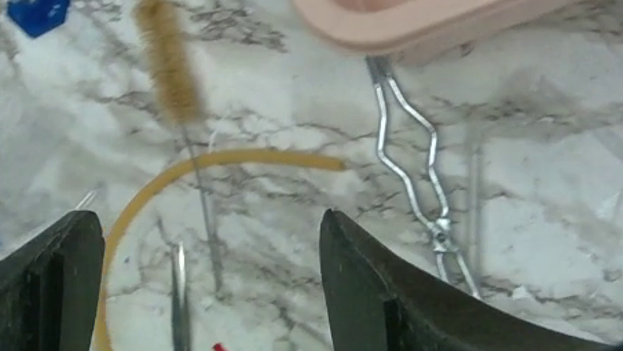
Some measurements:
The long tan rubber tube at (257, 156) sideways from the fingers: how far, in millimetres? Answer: right 22 millimetres
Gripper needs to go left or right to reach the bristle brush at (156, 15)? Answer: left
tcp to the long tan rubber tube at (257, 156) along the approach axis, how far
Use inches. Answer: approximately 5.9 inches
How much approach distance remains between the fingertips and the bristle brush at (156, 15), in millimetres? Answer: approximately 225 millimetres
